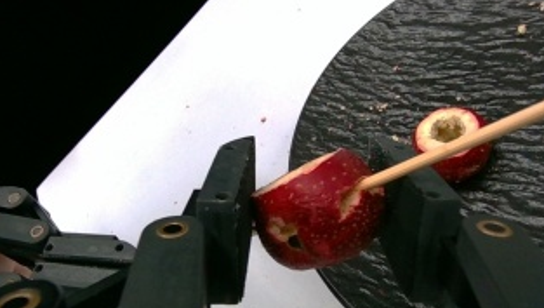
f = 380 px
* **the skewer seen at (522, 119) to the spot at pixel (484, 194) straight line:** 95 millimetres
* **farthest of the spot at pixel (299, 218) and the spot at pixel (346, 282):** the spot at pixel (346, 282)
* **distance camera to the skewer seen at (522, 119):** 65 millimetres
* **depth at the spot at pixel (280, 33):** 333 millimetres
